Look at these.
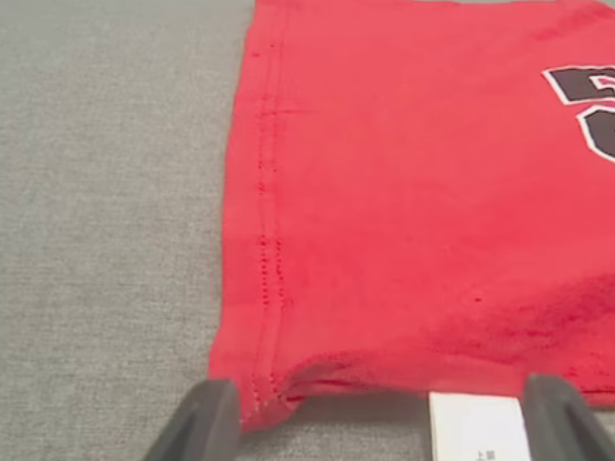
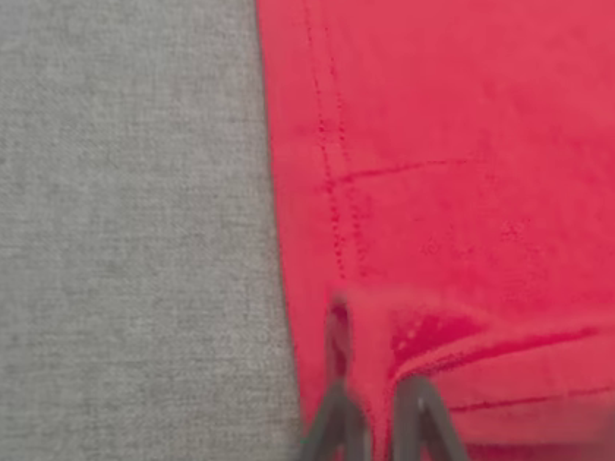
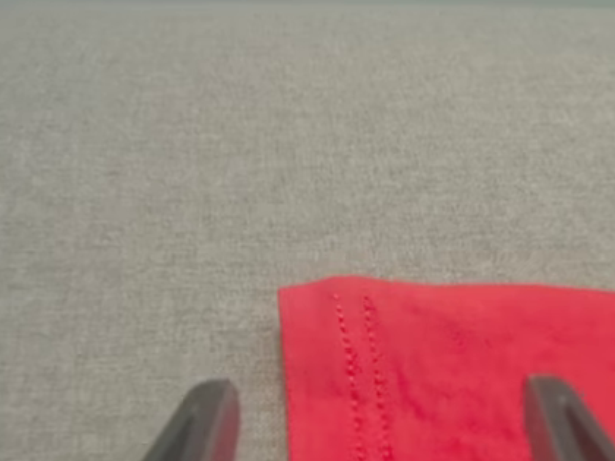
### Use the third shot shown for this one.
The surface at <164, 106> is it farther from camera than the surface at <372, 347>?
Yes

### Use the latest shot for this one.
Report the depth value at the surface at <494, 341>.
5.7 inches

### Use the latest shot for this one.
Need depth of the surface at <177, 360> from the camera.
6.1 inches

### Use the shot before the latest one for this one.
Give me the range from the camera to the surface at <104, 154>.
6.9 inches

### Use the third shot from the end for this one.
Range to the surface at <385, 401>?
7.6 inches

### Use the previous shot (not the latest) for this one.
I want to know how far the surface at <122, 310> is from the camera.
6.2 inches

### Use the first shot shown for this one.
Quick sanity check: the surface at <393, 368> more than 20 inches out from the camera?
No

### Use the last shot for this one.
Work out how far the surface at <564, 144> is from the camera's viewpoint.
8.4 inches

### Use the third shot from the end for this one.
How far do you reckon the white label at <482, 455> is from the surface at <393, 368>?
1.2 inches

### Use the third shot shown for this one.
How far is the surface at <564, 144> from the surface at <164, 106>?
4.8 inches

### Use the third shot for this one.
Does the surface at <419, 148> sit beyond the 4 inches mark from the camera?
Yes

